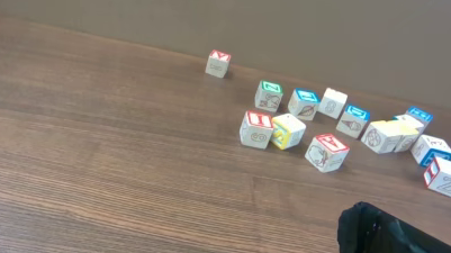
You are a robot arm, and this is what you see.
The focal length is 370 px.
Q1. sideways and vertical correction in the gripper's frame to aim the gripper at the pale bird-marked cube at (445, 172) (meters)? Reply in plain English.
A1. You'd move 0.308 m to the right and 0.188 m down.

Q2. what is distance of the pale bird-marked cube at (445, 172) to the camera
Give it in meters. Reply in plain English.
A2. I'd say 0.409 m.

